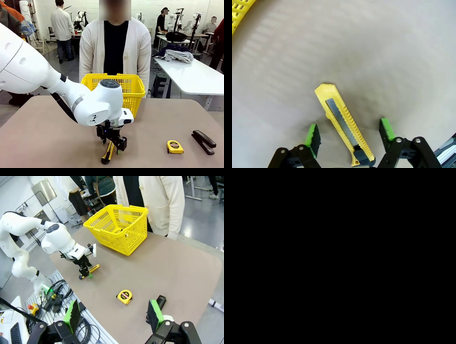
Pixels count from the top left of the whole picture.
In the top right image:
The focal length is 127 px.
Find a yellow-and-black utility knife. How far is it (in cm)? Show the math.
Position in the image: (344, 125)
Endpoints: (336, 130), (354, 120)
Size in the image = sqrt((354 - 336)**2 + (130 - 120)**2) = 21 px
Actual size ~ 2.4 cm
Distance = focal length * actual size / size in the image = 127 * 2.4 / 21 = 14.5 cm
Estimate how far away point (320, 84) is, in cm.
13.3
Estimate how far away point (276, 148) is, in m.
0.165
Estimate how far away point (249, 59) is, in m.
0.127
